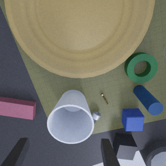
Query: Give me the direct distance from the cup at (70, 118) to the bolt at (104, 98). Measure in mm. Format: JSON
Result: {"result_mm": 83}
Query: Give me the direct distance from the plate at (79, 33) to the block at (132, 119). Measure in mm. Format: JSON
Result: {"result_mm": 201}
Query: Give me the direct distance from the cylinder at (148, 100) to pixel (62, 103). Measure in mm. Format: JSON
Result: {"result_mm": 146}
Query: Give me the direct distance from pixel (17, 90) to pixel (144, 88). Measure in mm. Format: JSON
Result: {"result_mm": 266}
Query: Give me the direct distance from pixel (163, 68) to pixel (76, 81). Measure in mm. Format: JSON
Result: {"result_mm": 177}
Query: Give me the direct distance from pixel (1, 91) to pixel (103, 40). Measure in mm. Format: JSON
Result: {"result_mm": 241}
